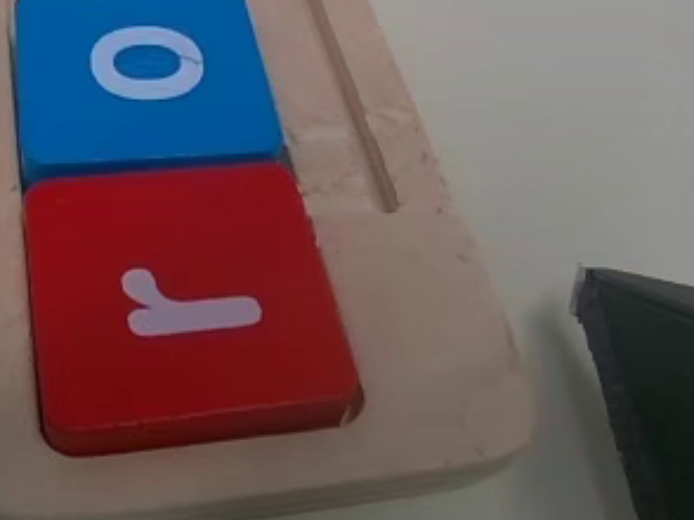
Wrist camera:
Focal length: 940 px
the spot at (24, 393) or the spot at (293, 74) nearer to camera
The spot at (24, 393)
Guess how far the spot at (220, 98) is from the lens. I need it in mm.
Roughly 110 millimeters
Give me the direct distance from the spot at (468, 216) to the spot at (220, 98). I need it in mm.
Roughly 37 millimeters
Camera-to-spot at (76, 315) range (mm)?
Roughly 91 millimeters
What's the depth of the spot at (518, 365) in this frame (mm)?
Roughly 105 millimeters
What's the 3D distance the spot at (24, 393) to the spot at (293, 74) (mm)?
Roughly 60 millimeters
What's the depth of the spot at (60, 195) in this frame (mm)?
Roughly 99 millimeters
